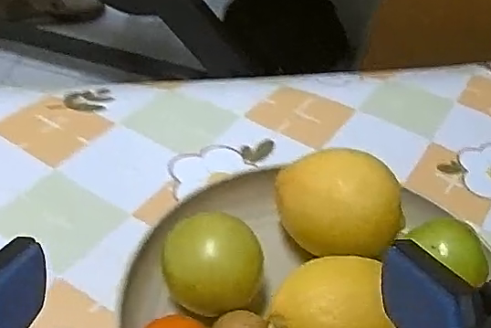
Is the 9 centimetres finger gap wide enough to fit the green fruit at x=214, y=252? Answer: yes
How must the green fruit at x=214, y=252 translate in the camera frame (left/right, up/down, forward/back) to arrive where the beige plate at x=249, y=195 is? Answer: right by 1.9 centimetres, up by 1.6 centimetres, forward by 6.3 centimetres
